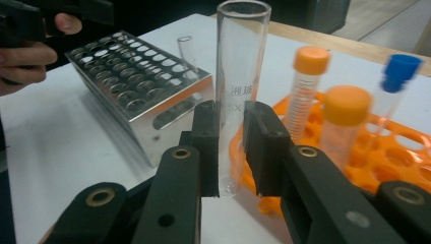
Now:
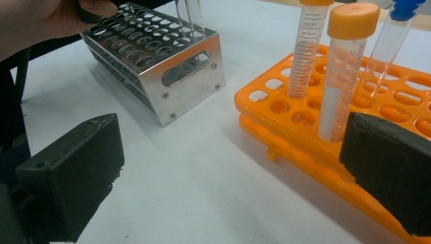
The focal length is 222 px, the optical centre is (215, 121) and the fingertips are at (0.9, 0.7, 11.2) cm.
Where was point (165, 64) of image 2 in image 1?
[156, 109]
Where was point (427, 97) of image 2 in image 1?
[416, 158]
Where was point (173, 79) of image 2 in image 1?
[164, 121]
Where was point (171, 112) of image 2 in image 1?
[161, 153]
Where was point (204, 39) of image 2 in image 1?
[197, 81]
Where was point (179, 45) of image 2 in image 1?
[172, 85]
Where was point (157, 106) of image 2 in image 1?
[147, 149]
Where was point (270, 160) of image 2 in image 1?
[263, 213]
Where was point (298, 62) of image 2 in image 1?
[292, 117]
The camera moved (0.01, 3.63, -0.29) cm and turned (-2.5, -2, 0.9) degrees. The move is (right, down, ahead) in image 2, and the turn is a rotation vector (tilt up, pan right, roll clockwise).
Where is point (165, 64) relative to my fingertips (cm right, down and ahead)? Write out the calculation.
Match in image 1: (156, 109)
Lens distortion: small
Without the rotation = (156, 109) rotated by (2.5, 2, -0.9) degrees = (164, 100)
Shift in y = 100 - 64 = 36 px
Pixels from centre = 100 - 121 = -21 px
Depth = (focal length * move down - pixels from centre * move ahead) / shift = (222 * 3.63 - (-21) * (-0.29)) / 36 = (805.86 - 6.09) / 36 = 799.77 / 36 = 22.2 cm
Right of the camera = (x - centre x) * depth / focal length = (165 - 215) * 22.2 / 222 = -5.0 cm
Down from the camera = (y - centre y) * depth / focal length = (64 - 121) * 22.2 / 222 = -5.7 cm
From the fingertips = (right, down, depth) - fingertips = (-5.0, -5.7, 22.2) - (0.9, 0.7, 11.2) = (-5.9, -6.4, 11.0) cm
Is that point where the fingertips would close? no
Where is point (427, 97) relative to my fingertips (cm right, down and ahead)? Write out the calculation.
Match in image 1: (416, 158)
Lens distortion: small
Without the rotation = (416, 158) rotated by (2.5, 2, -0.9) degrees = (430, 146)
Shift in y = 146 - 97 = 49 px
Pixels from centre = 146 - 121 = 25 px
Depth = (focal length * move down - pixels from centre * move ahead) / shift = (222 * 3.63 - 25 * (-0.29)) / 49 = (805.86 - (-7.25)) / 49 = 813.11 / 49 = 16.6 cm
Right of the camera: about 16.0 cm
Down from the camera: about -1.9 cm
From the fingertips = (right, down, depth) - fingertips = (16.0, -1.9, 16.6) - (0.9, 0.7, 11.2) = (15.1, -2.6, 5.4) cm
Is that point where the fingertips would close? no
